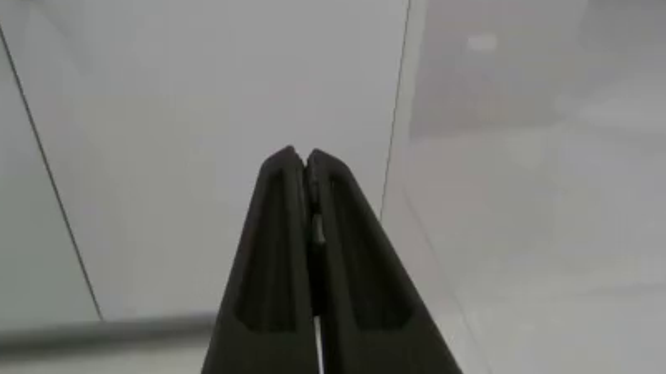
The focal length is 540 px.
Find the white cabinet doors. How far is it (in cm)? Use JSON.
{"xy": [203, 82], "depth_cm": 54.1}
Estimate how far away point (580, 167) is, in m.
1.10
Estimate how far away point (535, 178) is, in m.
1.07
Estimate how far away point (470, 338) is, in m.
0.81
